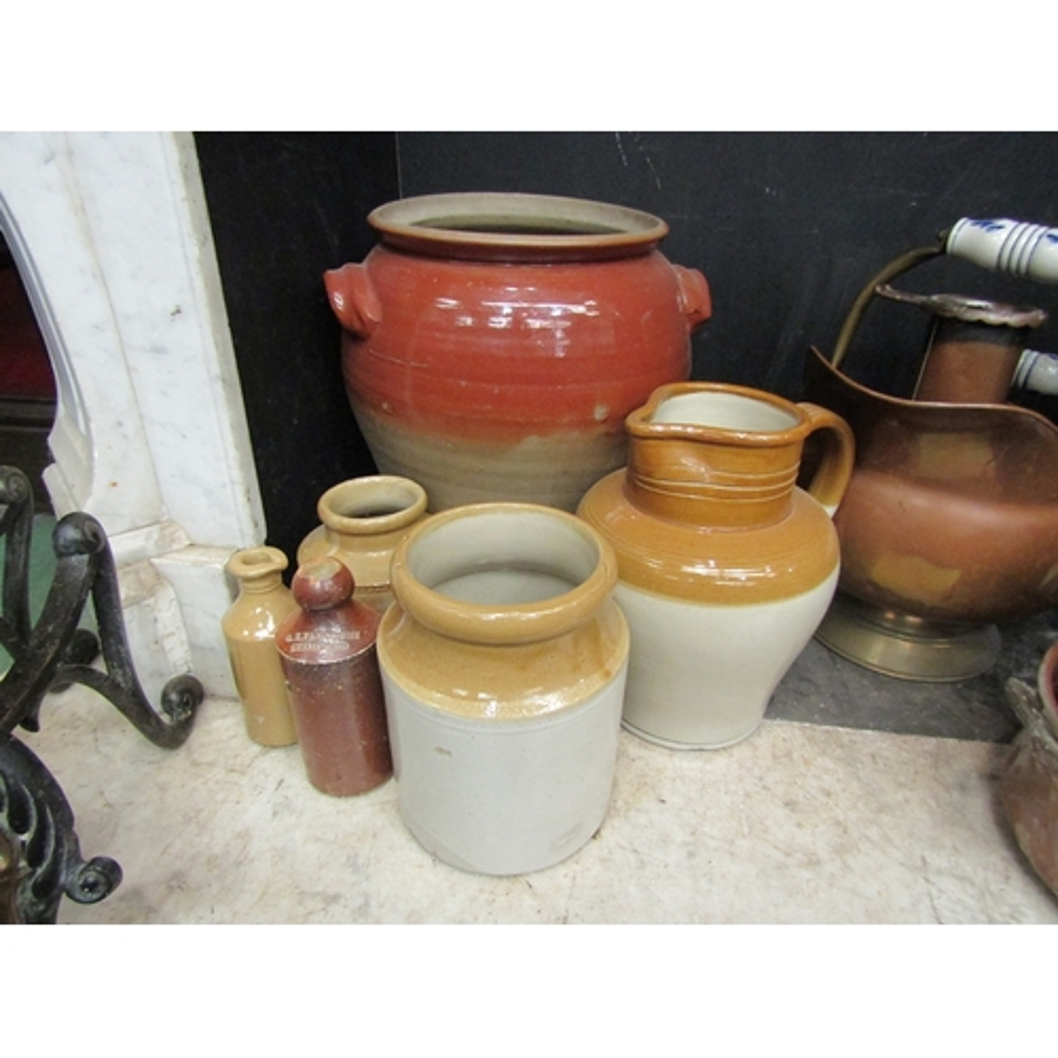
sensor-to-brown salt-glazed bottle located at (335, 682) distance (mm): 758
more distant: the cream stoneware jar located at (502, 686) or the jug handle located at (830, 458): jug handle
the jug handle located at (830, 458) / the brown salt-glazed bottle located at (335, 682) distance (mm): 441
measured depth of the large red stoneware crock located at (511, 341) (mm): 838
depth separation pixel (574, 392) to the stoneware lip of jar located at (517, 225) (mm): 130
